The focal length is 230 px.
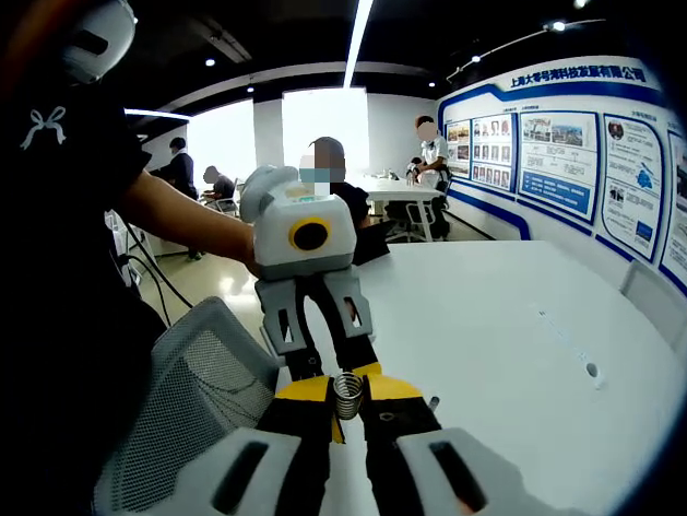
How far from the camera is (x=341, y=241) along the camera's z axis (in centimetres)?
16.5

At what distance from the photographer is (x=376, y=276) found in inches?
24.44

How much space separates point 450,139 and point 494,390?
447.8 cm

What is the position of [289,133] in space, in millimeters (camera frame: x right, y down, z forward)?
(-1046, -2416, 3950)

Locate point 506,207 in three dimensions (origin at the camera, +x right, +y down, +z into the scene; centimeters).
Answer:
(211.2, -68.9, 241.9)

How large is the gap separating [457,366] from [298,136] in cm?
457.9

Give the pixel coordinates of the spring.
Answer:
(345, 394)

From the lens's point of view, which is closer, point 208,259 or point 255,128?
point 208,259

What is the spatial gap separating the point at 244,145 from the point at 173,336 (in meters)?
4.83

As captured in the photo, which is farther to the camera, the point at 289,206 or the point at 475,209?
the point at 475,209

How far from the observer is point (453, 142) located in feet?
11.44

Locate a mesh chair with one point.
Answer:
(198, 402)

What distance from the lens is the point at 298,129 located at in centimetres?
392.7

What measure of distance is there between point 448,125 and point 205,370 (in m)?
4.76

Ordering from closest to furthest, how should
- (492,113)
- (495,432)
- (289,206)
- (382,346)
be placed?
(289,206) → (495,432) → (382,346) → (492,113)

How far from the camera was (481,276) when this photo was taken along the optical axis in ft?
1.91

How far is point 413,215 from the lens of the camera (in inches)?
94.64

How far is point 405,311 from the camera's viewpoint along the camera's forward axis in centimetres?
47.2

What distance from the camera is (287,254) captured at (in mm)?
158
